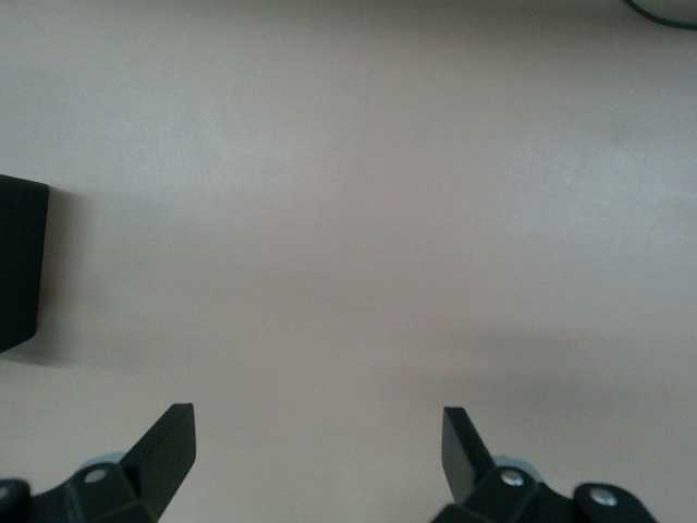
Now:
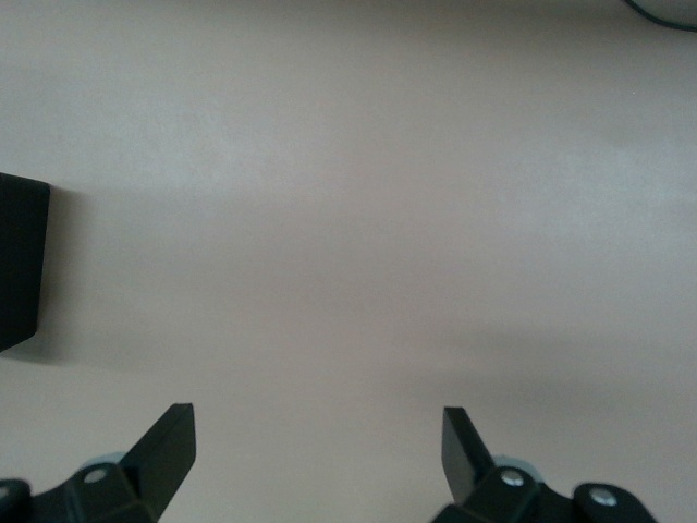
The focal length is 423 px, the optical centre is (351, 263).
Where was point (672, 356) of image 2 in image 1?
[672, 355]
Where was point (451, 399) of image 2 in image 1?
[451, 399]
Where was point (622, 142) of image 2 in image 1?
[621, 140]
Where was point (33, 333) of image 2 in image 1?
[32, 335]
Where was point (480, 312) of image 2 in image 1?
[480, 311]
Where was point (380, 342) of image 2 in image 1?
[380, 342]
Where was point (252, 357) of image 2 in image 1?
[251, 358]
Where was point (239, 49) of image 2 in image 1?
[237, 50]
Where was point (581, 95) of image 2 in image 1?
[579, 94]
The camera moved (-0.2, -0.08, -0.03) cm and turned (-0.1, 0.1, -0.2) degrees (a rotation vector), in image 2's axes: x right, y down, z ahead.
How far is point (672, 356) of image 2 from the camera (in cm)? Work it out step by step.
Same point in image 1: (672, 355)
Lens distortion: small
With the camera's turn undone = (672, 355) rotated by (0.1, -0.1, 0.2) degrees = (670, 355)
Shift in x = 670 - 672 = -2 px, too small to triangulate
Depth ~ 58.3 cm
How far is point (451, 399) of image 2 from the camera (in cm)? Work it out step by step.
Same point in image 1: (451, 399)
Lens distortion: small
With the camera's turn undone = (451, 399) rotated by (0.1, -0.1, 0.2) degrees = (450, 398)
Shift in x = 450 - 451 = -1 px, too small to triangulate
Depth ~ 59.5 cm
